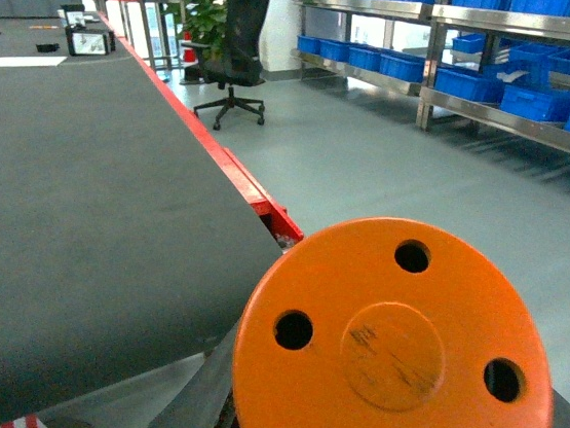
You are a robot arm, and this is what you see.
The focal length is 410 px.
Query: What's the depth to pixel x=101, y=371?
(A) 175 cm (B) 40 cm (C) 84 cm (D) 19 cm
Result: B
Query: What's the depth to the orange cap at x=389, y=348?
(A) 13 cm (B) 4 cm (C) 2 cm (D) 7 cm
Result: D
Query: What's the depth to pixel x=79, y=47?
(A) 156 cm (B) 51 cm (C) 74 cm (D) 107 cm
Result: A
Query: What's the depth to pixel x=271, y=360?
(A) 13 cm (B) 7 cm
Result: B
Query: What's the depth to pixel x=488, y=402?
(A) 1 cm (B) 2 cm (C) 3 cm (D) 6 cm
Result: D
